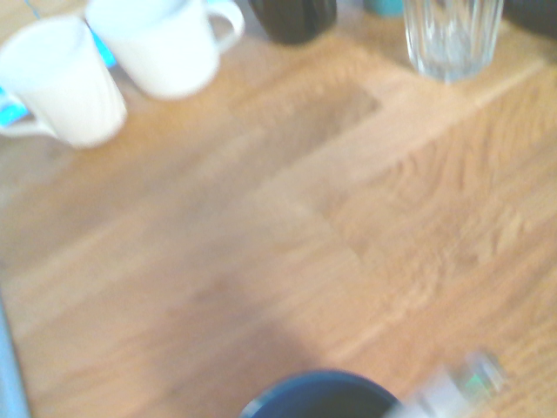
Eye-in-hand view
Question: What distance is the point at <54, 299> from the camera at? Tell me briefly.
Answer: About 37.0 centimeters.

Question: What's the length of the vector from the point at <54, 299> to the point at <461, 278>? Tell me briefly.
Answer: Estimated: 27.1 centimeters.

Question: Okay, the point at <298, 365> versus the point at <452, 68>: which one's closer to the camera? Tell me briefly.
Answer: Going with the point at <298, 365>.

Question: What's the distance from my viewpoint to the point at <360, 37>? Tell me briefly.
Answer: Roughly 44.9 centimeters.

